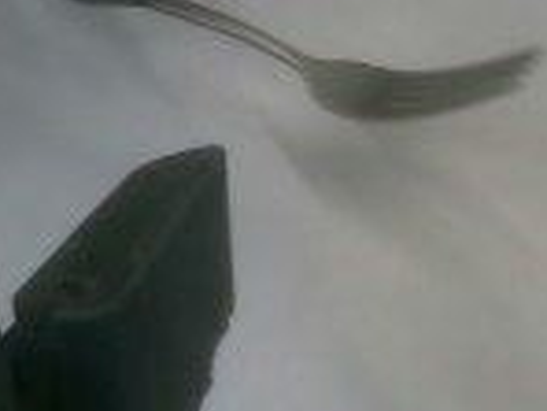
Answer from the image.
[request] How far is it from the fork at (364,79) over to the spot at (412,205)?
Options: 4.9 cm | 8.6 cm | 1.6 cm | 2.8 cm
[reply] 4.9 cm
[request] How far is it from the spot at (486,290) over to the spot at (319,305)?
Options: 2.4 cm | 4.3 cm
[reply] 4.3 cm
[request] How far is it from the spot at (338,342) over to the spot at (408,216)?
Options: 4.1 cm | 2.0 cm | 8.4 cm
[reply] 4.1 cm
[request] How far is it from the spot at (467,61) over to the spot at (489,46)? (Unit: cm)
[reply] 1.0 cm.
[request] What's the depth of the fork at (364,79) in this frame?
Options: 24.8 cm | 38.7 cm
[reply] 24.8 cm
[request] Tell me which of the spot at (319,305) and the spot at (467,61) sits nearer to the lens.
Options: the spot at (319,305) | the spot at (467,61)
[reply] the spot at (319,305)
[request] Checking: how far is the spot at (412,205) from my camera right now?
Options: 53.1 cm | 82.6 cm | 34.2 cm | 22.0 cm
[reply] 22.0 cm
[request] Depth to the spot at (338,342), please.
Options: 38.0 cm | 5.6 cm | 20.1 cm | 10.6 cm
[reply] 20.1 cm
